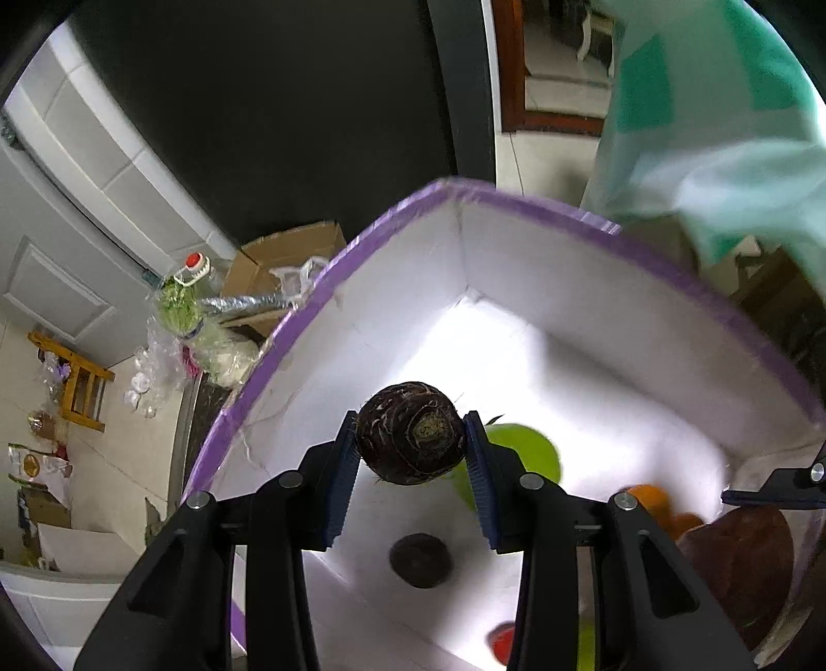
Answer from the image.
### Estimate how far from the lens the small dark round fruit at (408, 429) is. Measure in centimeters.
10.2 centimeters

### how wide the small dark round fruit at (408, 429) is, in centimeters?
3.7 centimeters

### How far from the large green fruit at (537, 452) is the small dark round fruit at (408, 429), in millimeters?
85 millimeters

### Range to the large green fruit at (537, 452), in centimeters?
14.9 centimeters

